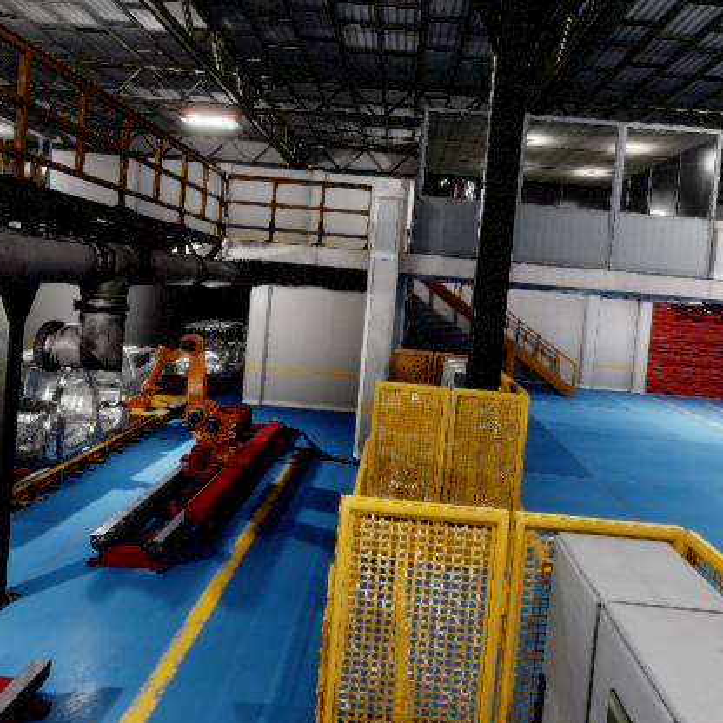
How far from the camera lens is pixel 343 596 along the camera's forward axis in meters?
3.40

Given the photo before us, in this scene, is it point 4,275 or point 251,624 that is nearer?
point 4,275

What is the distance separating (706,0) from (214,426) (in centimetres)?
1146

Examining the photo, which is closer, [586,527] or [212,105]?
[586,527]

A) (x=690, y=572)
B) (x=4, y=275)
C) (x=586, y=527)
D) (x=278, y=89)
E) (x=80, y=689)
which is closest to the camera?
(x=690, y=572)

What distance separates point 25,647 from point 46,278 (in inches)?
130

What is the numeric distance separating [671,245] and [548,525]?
31.9 ft

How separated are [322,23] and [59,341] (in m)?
9.28

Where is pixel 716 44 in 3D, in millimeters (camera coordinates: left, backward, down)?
(-7508, -10695, -6704)

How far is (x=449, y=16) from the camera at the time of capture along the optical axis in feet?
35.2

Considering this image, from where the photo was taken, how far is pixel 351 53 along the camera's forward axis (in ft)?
42.3

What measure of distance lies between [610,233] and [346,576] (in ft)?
32.2

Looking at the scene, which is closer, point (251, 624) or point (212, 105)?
point (251, 624)

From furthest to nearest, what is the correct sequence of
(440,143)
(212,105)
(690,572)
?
(212,105) → (440,143) → (690,572)

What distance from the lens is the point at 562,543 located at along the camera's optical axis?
308cm

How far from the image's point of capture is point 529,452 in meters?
12.8

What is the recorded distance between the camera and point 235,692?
5034mm

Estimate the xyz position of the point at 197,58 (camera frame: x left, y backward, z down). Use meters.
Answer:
(3.51, -11.46, -6.54)

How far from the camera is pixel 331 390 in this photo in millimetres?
15335

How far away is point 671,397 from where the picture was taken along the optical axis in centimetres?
2236

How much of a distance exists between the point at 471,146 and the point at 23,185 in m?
10.5

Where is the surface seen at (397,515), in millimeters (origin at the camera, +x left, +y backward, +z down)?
(-216, -3315, 863)

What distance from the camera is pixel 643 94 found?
13747 millimetres
